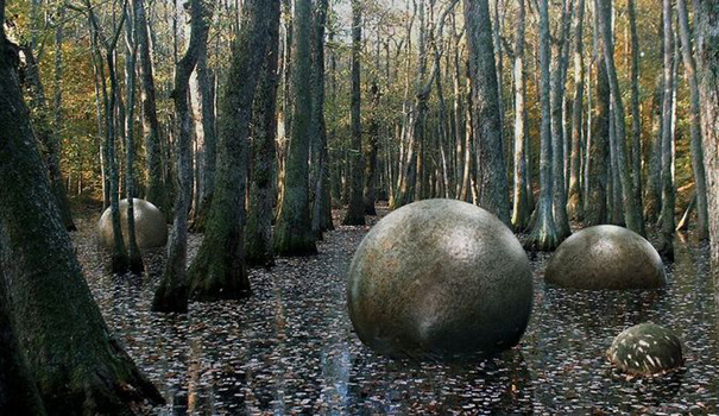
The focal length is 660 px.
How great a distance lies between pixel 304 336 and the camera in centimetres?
1022

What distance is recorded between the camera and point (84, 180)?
55.4 metres

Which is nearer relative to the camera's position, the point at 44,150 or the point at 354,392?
the point at 354,392

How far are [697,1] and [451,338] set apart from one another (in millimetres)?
5081

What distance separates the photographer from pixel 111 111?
16.2 meters

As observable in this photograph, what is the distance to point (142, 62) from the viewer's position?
1922 cm

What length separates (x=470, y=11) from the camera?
52.1 feet

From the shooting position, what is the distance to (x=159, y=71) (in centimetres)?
3869

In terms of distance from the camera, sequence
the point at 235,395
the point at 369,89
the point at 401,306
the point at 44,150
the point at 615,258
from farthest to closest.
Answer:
the point at 369,89 > the point at 44,150 > the point at 615,258 > the point at 401,306 > the point at 235,395

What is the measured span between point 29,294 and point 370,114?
33.8 metres

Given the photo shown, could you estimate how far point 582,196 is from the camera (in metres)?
37.9

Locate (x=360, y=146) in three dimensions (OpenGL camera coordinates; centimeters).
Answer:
(6, 320, -3428)

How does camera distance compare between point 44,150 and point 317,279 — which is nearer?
point 317,279

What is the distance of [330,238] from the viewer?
2728 cm

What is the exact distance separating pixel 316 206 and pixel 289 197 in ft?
13.2

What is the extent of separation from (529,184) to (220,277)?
77.4 feet

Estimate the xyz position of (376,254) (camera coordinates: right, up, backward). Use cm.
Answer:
(23, -65, -905)

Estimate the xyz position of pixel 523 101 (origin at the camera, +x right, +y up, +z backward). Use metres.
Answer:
(6.67, 4.32, -26.69)

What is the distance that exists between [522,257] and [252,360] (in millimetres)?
3959

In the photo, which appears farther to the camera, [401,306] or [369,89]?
[369,89]

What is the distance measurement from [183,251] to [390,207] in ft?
122

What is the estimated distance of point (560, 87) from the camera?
24922 mm

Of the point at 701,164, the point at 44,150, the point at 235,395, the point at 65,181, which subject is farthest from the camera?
the point at 65,181
